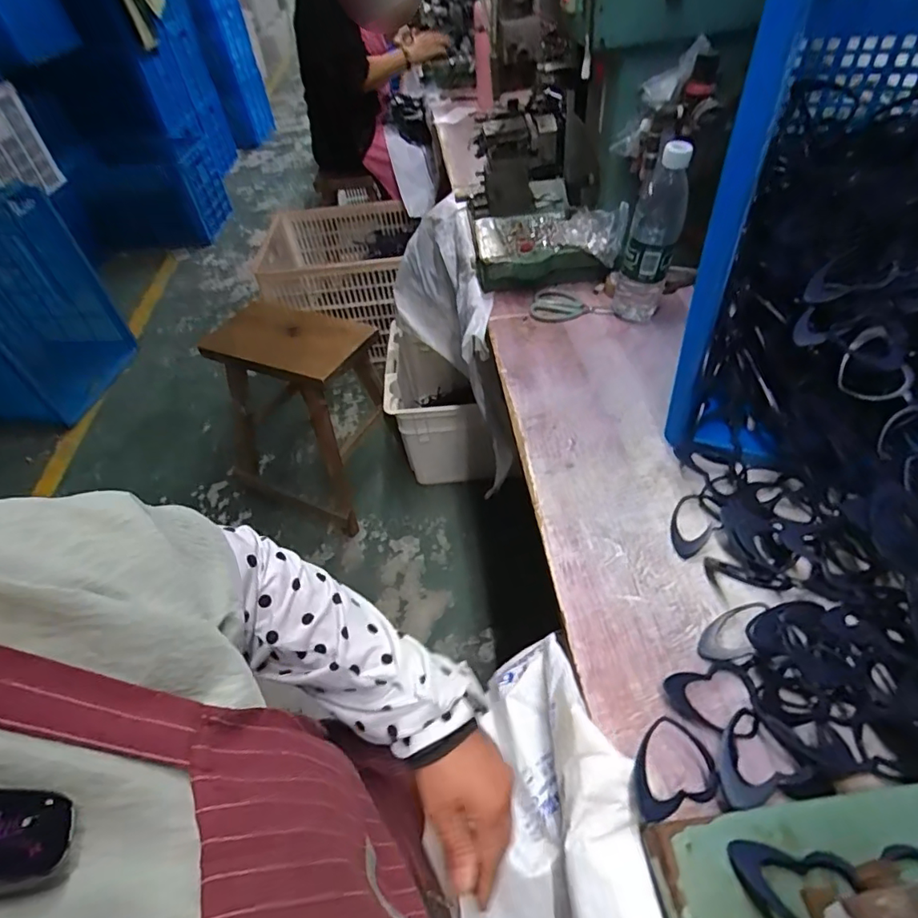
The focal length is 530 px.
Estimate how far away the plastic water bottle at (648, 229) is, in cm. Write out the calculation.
Endpoints: (682, 138), (626, 321)
Physical span ~ 26.3 cm
Apparent span = sqrt((682 - 626)**2 + (321 - 138)**2) = 191 px
Depth = focal length * physical span / apparent span = 530 * 26.3 / 191 = 73.0 cm
